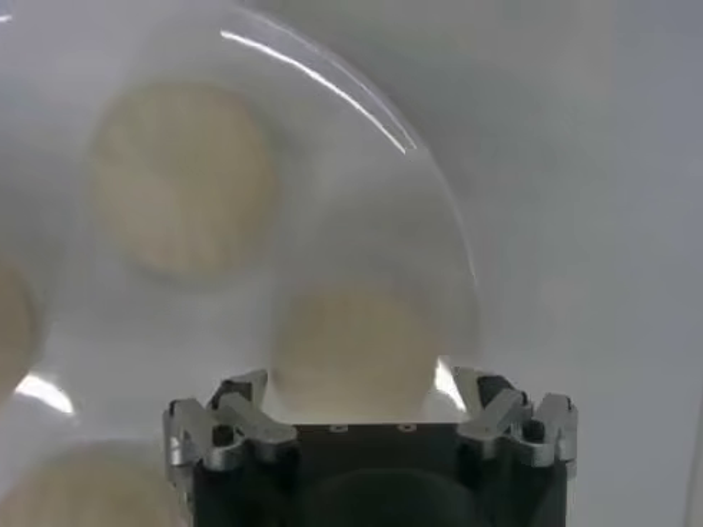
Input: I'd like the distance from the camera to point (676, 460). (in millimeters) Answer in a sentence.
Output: Relative to the camera, point (676, 460) sits at a depth of 311 mm.
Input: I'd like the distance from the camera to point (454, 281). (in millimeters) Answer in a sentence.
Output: Relative to the camera, point (454, 281) sits at a depth of 252 mm.
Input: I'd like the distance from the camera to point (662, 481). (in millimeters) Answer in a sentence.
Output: Relative to the camera, point (662, 481) sits at a depth of 308 mm.
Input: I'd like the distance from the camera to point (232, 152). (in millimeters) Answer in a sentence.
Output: Relative to the camera, point (232, 152) sits at a depth of 211 mm.
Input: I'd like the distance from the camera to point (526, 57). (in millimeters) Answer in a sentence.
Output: Relative to the camera, point (526, 57) sits at a depth of 265 mm.
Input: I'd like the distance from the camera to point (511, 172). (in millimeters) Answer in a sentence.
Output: Relative to the camera, point (511, 172) sits at a depth of 265 mm.
